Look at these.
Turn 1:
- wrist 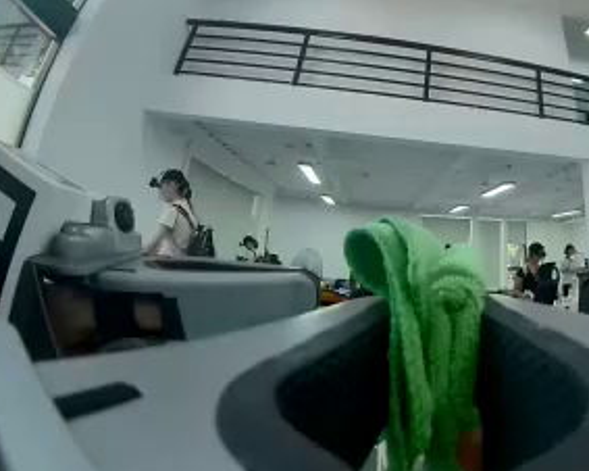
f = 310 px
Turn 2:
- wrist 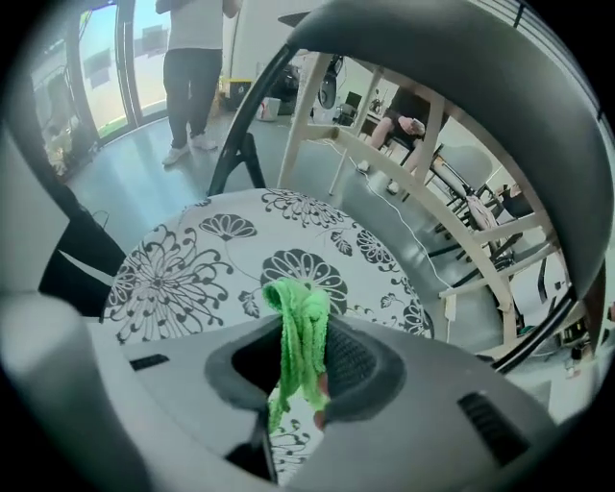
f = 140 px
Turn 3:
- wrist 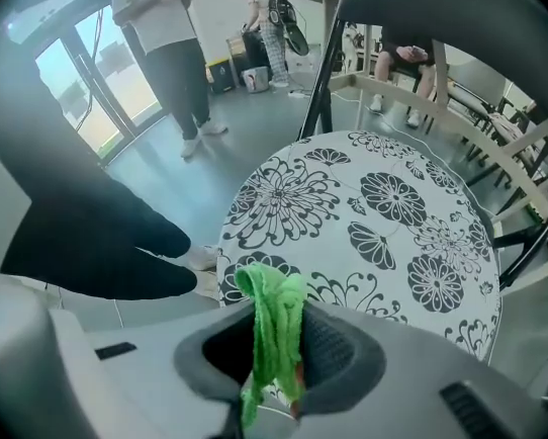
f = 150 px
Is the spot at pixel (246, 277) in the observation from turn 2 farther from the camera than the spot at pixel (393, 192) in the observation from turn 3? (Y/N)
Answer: N
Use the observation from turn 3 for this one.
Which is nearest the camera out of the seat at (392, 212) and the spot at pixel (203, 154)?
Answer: the seat at (392, 212)
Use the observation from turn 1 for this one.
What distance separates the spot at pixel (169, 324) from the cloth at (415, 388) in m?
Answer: around 0.1 m
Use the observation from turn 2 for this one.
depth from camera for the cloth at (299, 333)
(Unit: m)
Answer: around 0.1 m
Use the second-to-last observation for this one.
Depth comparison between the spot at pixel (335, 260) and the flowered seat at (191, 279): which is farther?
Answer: the spot at pixel (335, 260)
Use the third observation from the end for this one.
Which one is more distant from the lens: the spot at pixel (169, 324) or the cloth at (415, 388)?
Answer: the spot at pixel (169, 324)
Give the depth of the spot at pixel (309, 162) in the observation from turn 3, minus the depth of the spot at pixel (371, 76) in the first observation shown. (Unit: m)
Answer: -2.5 m
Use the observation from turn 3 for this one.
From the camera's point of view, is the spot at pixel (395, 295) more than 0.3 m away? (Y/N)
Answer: N
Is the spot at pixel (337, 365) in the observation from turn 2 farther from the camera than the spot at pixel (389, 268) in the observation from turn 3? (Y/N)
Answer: N
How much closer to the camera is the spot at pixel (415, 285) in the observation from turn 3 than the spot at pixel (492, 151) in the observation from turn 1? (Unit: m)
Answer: 2.2 m
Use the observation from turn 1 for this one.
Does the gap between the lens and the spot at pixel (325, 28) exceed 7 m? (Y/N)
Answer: N
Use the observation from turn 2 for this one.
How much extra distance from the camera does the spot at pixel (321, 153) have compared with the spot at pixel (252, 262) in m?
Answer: around 1.1 m
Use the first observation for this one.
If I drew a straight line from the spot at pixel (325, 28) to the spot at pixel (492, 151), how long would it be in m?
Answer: around 2.1 m
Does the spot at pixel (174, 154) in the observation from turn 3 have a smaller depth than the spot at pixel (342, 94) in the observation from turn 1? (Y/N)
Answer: Y
